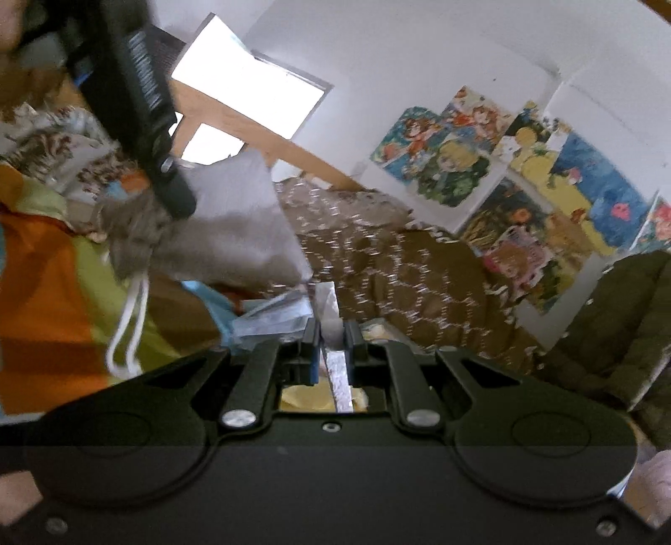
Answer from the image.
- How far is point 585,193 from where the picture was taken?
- ~102.0cm
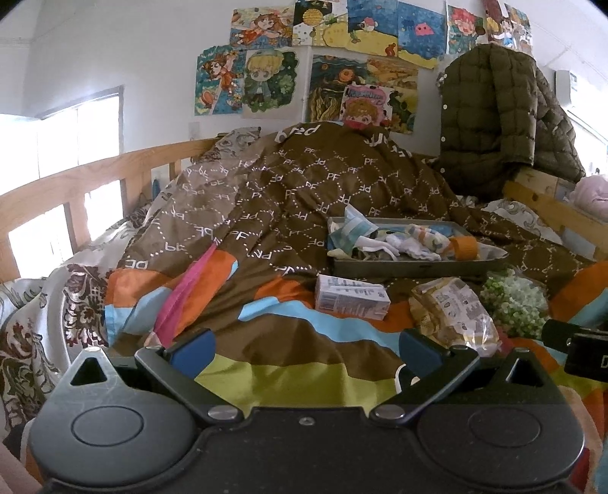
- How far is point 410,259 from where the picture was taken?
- ~50.8cm
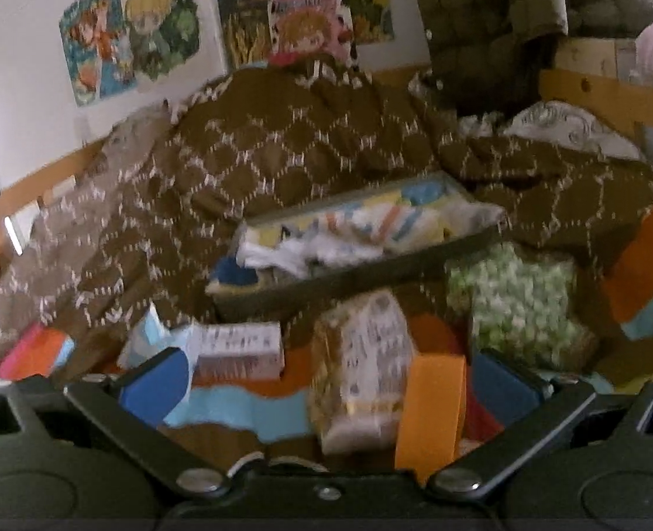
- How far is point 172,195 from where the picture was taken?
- ~84.1cm
